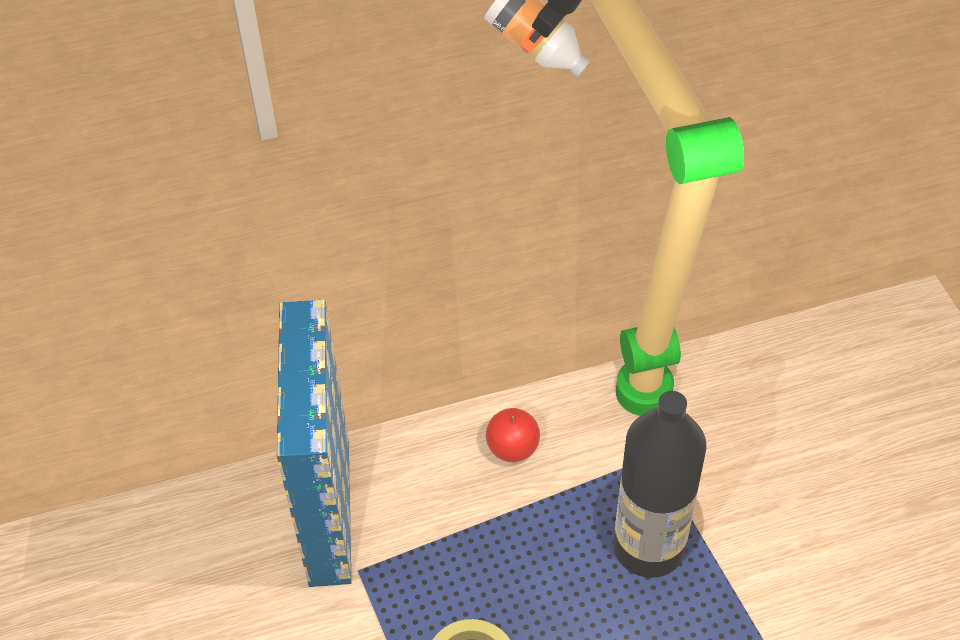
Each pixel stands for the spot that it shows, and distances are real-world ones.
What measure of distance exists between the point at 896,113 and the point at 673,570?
201.5 centimetres

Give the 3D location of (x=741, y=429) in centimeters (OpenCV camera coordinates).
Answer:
(34.0, 14.2, 182.4)

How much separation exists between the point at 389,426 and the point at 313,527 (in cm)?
27.9

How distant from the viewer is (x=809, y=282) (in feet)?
10.063

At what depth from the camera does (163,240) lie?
317.1 centimetres

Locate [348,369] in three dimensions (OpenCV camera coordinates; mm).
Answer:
(-276, 104, 2944)

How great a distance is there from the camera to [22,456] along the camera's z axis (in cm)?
282.6

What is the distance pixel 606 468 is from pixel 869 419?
35.4 cm

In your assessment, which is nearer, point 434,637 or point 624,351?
point 434,637

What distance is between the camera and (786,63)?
3.494 meters

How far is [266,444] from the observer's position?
2834 mm

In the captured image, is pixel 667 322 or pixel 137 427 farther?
pixel 137 427

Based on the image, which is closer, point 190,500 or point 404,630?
point 404,630

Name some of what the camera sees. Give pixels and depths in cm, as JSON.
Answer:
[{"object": "box", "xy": [314, 442], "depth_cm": 146.9}]

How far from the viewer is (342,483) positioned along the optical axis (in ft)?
5.441

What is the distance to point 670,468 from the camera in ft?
4.938

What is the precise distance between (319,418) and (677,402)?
1.240ft

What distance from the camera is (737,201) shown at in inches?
126.58
